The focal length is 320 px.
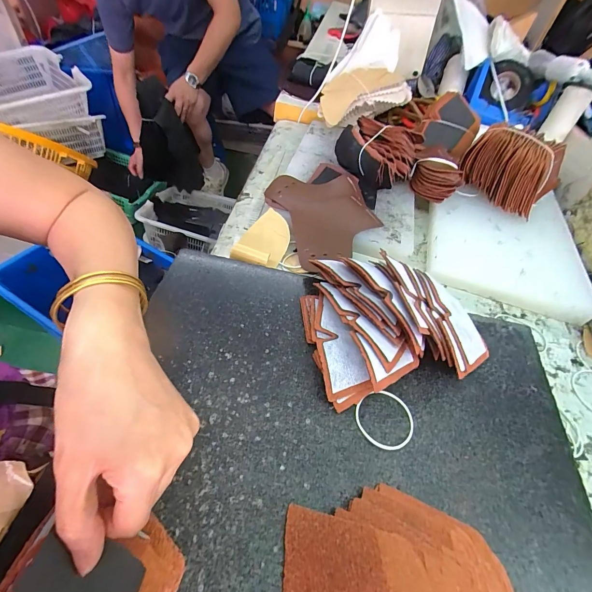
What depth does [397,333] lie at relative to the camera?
0.902 feet

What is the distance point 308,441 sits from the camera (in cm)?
25.0

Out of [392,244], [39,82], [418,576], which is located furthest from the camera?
[39,82]

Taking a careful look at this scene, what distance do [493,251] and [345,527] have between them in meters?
0.362

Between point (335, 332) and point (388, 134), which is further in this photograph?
point (388, 134)

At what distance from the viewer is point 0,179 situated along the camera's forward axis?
0.219m

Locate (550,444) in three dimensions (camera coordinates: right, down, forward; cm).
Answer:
(21.3, 12.5, 26.8)

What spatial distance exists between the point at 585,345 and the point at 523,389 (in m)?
0.140

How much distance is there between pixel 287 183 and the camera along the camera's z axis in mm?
442

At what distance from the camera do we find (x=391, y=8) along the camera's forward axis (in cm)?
50.8

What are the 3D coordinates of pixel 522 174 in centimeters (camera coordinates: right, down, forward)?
(30.0, -16.1, 42.1)

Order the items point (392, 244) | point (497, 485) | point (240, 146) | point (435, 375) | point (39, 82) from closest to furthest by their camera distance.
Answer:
point (497, 485) → point (435, 375) → point (392, 244) → point (39, 82) → point (240, 146)

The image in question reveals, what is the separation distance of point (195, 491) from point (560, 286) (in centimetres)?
43.9

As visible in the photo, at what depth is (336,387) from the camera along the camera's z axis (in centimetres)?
26.3

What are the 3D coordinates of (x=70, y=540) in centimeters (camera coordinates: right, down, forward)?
(-11.2, 12.1, 15.8)

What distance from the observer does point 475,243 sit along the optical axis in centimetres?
41.1

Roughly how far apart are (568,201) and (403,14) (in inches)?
15.91

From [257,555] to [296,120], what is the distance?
655 millimetres

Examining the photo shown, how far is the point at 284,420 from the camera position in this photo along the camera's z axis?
257mm

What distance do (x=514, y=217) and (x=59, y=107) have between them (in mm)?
1327

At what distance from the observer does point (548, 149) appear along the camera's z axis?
40.2 centimetres

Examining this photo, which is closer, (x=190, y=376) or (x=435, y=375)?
(x=190, y=376)

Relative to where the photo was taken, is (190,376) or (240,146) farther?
(240,146)
